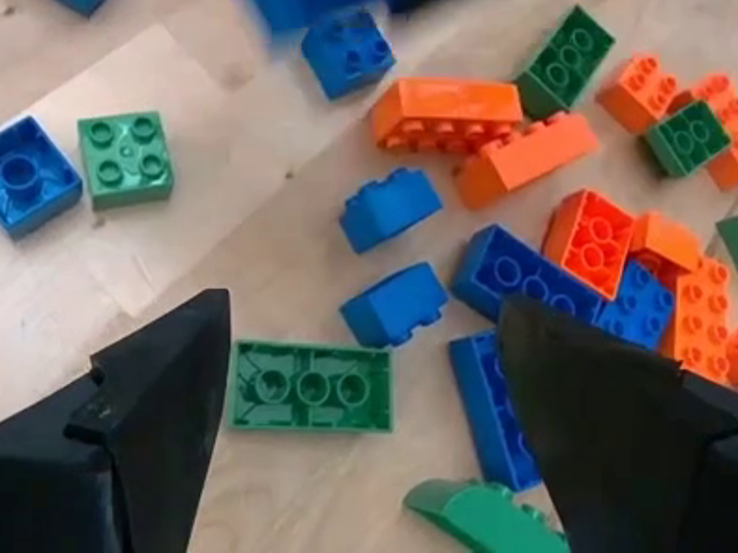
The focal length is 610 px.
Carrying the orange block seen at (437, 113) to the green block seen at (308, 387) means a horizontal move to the left in the frame.
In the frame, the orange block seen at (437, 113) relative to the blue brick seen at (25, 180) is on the right.
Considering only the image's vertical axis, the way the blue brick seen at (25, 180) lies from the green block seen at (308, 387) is up.
